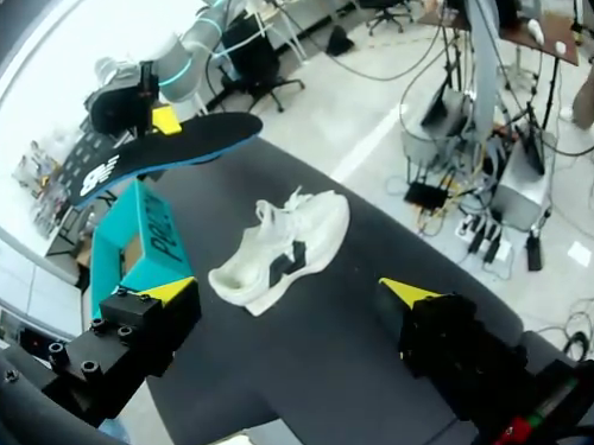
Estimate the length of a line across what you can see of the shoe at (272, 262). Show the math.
True size ~ 25.3 cm
Edge pixels: (243, 306), (321, 193)
Apparent size = sqrt((321 - 243)**2 + (306 - 193)**2) = 137 px
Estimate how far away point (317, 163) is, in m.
1.720
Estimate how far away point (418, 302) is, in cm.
7.2
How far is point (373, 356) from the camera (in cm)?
30.5
